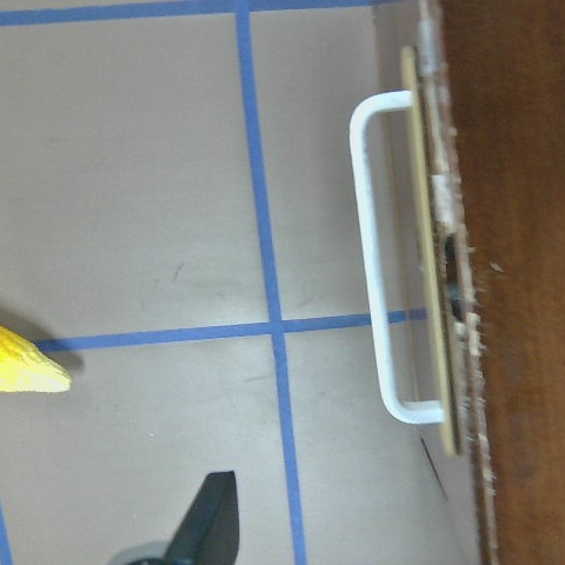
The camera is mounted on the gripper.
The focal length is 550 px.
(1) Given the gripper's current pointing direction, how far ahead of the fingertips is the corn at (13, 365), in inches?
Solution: 8.4 inches along the approach axis.
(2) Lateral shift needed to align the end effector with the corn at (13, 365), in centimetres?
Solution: 25.2 centimetres to the left, roughly.
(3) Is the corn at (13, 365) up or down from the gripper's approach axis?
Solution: Move down.
